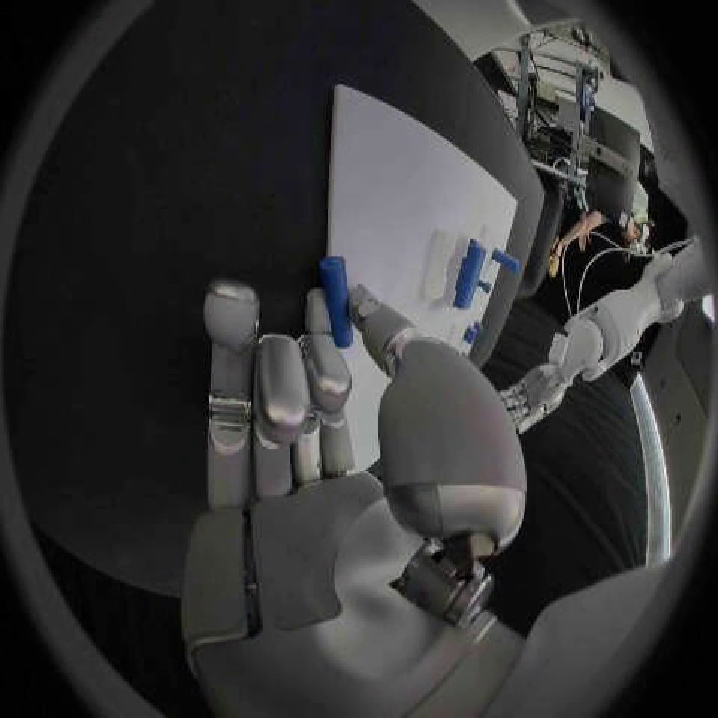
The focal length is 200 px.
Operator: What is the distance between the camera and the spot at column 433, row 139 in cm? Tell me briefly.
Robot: It's about 11.4 cm away.
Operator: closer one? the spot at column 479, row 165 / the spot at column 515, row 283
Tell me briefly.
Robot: The spot at column 479, row 165, it seems.
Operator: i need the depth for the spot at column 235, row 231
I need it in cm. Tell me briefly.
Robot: Roughly 8.2 cm from the viewpoint.
